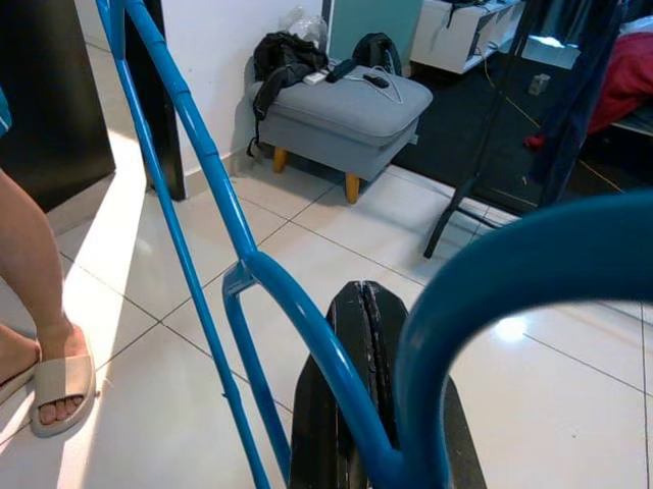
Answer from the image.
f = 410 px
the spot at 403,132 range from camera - 1.38 m.
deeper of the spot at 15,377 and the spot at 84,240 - The spot at 84,240.
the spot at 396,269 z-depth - 1.20 m.
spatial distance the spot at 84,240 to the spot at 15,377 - 0.42 m.
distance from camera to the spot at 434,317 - 0.07 m.
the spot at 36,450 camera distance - 0.75 m.
